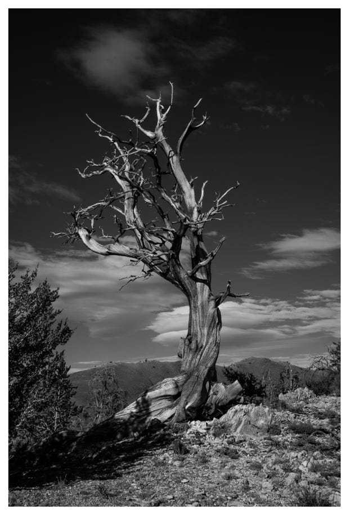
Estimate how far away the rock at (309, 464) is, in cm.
778.9
